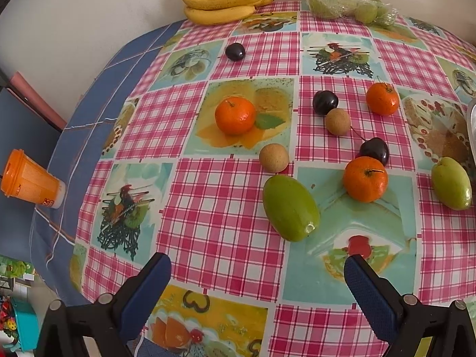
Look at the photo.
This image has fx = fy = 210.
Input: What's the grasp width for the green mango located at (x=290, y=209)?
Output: 35 millimeters.
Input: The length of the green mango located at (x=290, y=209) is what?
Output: 51 millimeters.
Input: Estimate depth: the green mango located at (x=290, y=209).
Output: 141 millimeters.
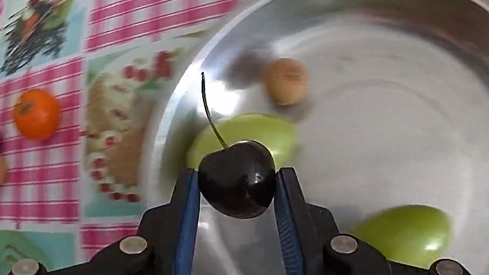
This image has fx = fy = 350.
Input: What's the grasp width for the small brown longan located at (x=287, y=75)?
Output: 23 millimeters.
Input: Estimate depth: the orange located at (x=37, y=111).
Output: 211 millimeters.
